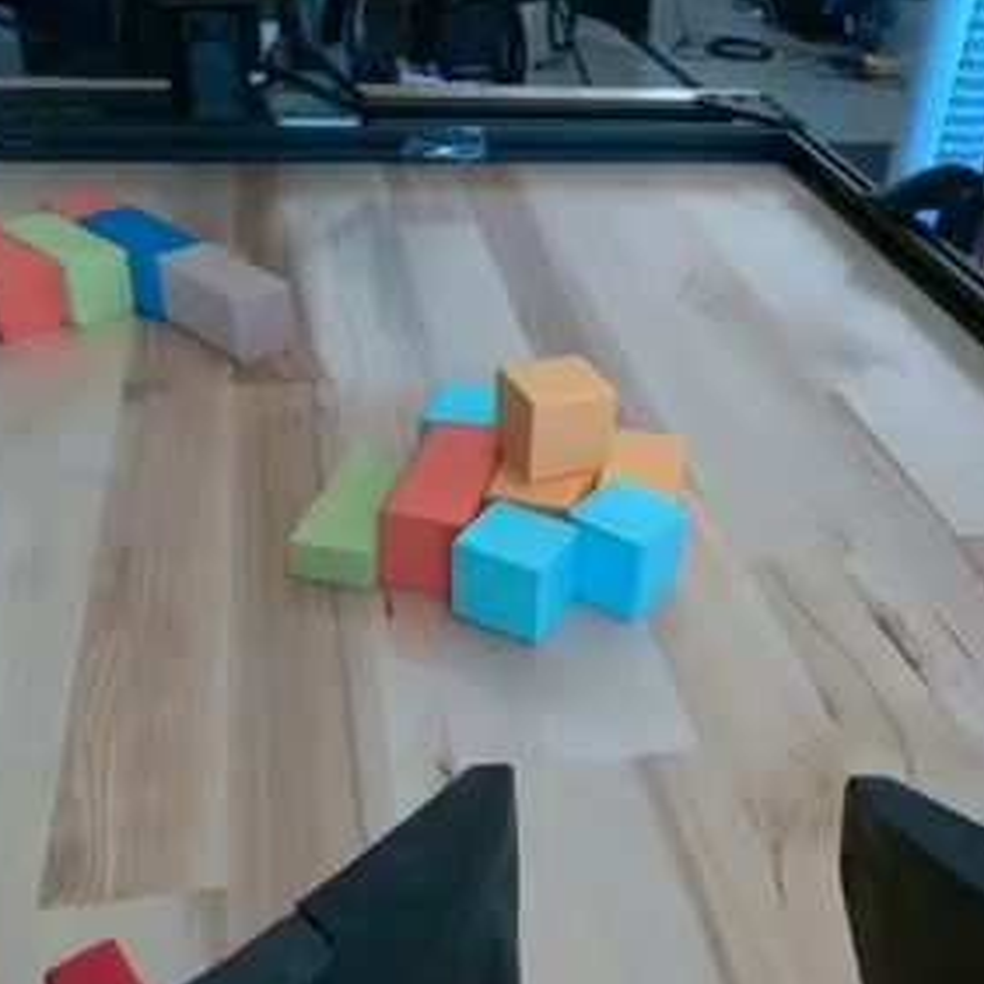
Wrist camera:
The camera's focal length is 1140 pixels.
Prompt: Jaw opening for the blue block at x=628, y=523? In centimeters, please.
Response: 3.3 centimeters

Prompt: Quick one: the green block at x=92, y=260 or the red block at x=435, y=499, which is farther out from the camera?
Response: The green block

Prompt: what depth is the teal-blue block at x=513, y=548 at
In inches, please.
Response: 13.6 inches

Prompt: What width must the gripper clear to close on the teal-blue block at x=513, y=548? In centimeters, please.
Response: 3.9 centimeters

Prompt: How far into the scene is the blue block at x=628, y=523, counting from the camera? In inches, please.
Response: 14.1 inches

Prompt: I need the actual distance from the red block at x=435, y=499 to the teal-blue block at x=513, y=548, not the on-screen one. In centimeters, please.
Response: 3.4 centimeters

